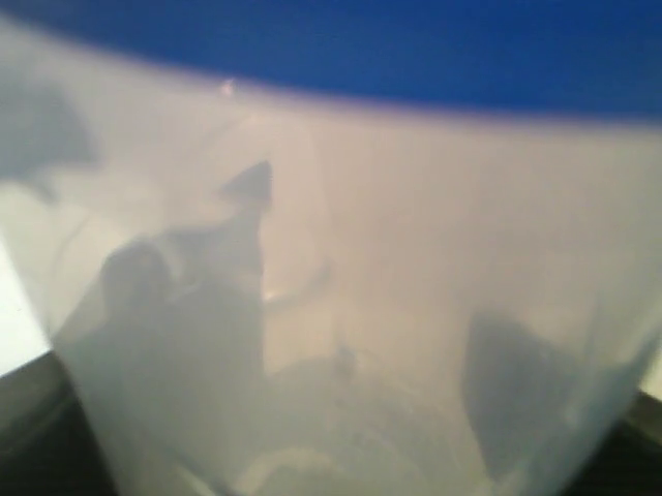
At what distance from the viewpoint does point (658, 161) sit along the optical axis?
0.859 ft

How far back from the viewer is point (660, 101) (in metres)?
0.269

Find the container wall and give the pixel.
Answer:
(353, 269)
